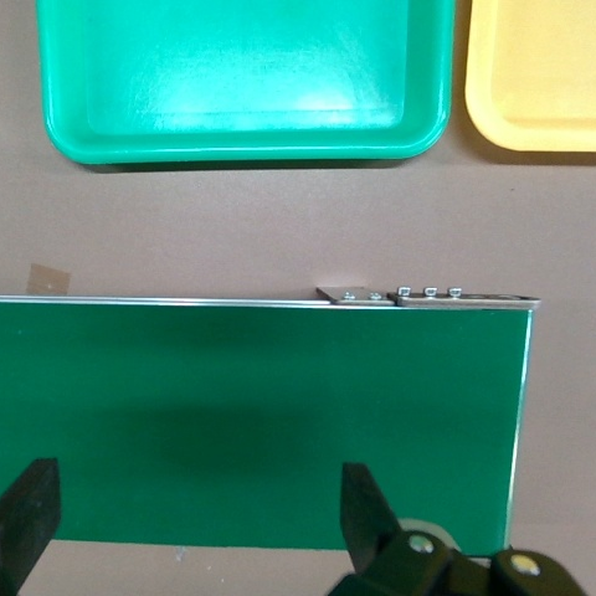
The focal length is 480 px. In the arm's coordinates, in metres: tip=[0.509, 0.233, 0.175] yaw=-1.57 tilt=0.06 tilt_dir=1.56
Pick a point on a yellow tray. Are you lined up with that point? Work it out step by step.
Yellow tray: pixel (549, 61)
Going straight down, the gripper lands at: (227, 382)
Error right in the picture ≈ 0.205 m
Error up in the picture ≈ 0.191 m
Picture right, in the arm's axes = (cos(yaw), sin(yaw)) = (cos(-1.57), sin(-1.57)) = (0.001, -1.000)
Picture up, in the arm's axes = (-sin(yaw), cos(yaw)) = (1.000, 0.001)
Move = error right · picture right + error up · picture up = 0.205 · (0.001, -1.000) + 0.191 · (1.000, 0.001) = (0.191, -0.205) m
Goal = tip + move = (0.509, 0.233) + (0.191, -0.205) = (0.700, 0.028) m
Distance to move = √(0.191² + (-0.205)²) = 0.280 m
Lined up (within 0.02 m)? 0.280 ≥ 0.02, so no
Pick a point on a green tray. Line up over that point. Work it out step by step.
Green tray: pixel (152, 80)
Going straight down, the gripper lands at: (227, 382)
Error right in the picture ≈ -0.051 m
Error up in the picture ≈ 0.187 m
Picture right, in the arm's axes = (cos(yaw), sin(yaw)) = (cos(-1.57), sin(-1.57)) = (0.001, -1.000)
Picture up, in the arm's axes = (-sin(yaw), cos(yaw)) = (1.000, 0.001)
Move = error right · picture right + error up · picture up = -0.051 · (0.001, -1.000) + 0.187 · (1.000, 0.001) = (0.187, 0.051) m
Goal = tip + move = (0.509, 0.233) + (0.187, 0.051) = (0.696, 0.284) m
Distance to move = √(0.187² + 0.051²) = 0.194 m
Already lined up (within 0.02 m)? 0.194 ≥ 0.02, so no
